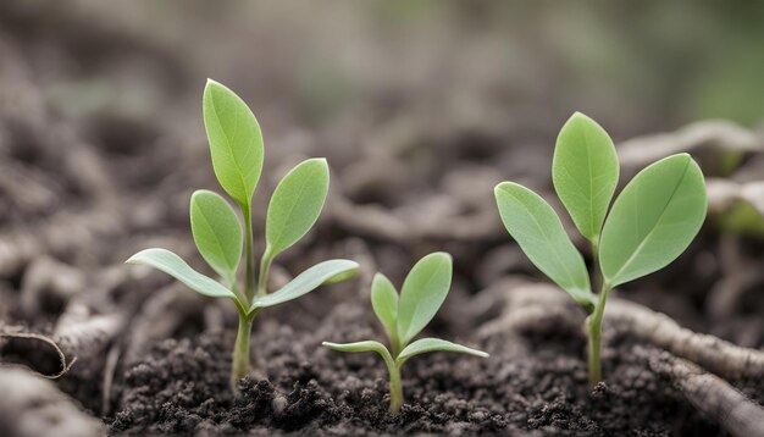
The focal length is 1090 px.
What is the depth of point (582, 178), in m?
0.294
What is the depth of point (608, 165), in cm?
29.2
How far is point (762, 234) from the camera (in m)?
0.372
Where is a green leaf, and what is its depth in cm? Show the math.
Position in the image: (653, 220)
Opposite edges: (607, 282), (695, 161)
Size in the image = √((695 − 607)² + (282 − 161)²) = 150 px
Real size ≈ 4.0 cm
Distance = focal length × real size ÷ size in the image = 1090 × 4.0 ÷ 150 = 29.1 cm
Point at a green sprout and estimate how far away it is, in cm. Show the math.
Position in the image: (227, 227)
Opposite edges: (234, 388), (237, 95)
Size in the image = √((237 − 234)² + (388 − 95)²) = 293 px
Real size ≈ 8.0 cm
Distance = focal length × real size ÷ size in the image = 1090 × 8.0 ÷ 293 = 29.8 cm
